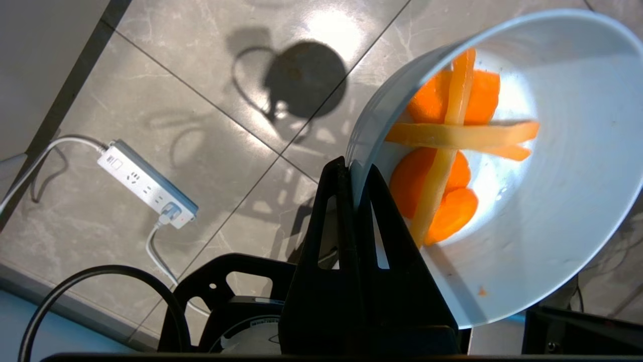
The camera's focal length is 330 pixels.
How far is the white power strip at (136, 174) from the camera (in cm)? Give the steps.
Real size ≈ 20.7 cm
Edges: (107, 149), (190, 220)
Apparent size = √((190 − 107)² + (220 − 149)²) = 109 px
Depth = focal length × real size / apparent size = 330 × 20.7 / 109 = 62.7 cm
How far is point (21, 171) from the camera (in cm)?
63.2
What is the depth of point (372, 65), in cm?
62.7
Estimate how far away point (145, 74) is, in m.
0.600
